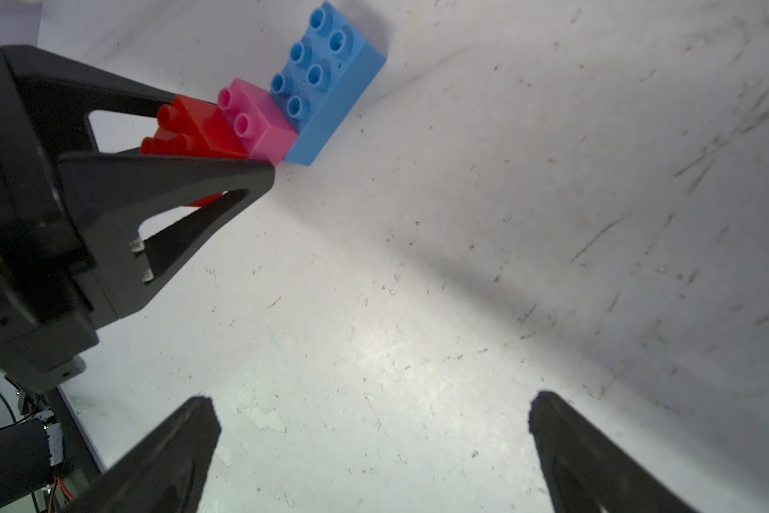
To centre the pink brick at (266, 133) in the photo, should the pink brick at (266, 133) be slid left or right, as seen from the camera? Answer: right
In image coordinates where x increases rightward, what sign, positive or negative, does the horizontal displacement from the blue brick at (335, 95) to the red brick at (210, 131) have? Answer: negative
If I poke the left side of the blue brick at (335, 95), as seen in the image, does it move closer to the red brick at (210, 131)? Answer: no
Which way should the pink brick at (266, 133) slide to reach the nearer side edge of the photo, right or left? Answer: left
